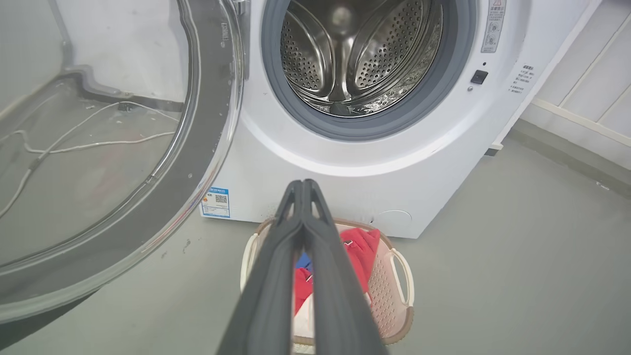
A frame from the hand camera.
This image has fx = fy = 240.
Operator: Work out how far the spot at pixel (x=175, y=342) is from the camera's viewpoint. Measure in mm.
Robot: 449
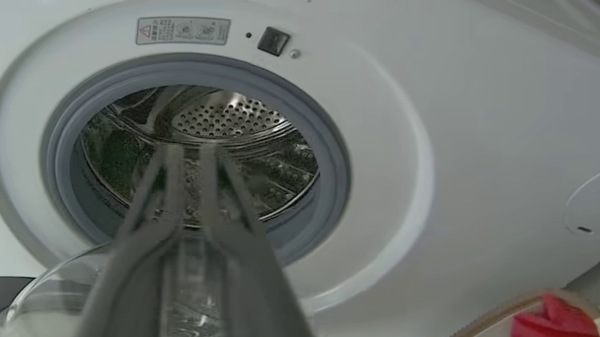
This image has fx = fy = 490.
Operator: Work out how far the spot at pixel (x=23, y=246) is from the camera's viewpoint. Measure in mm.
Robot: 567
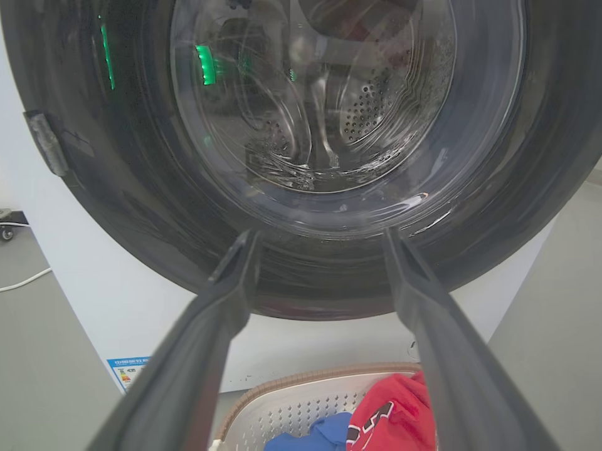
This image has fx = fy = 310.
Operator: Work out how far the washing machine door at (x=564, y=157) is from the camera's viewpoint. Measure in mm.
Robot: 269
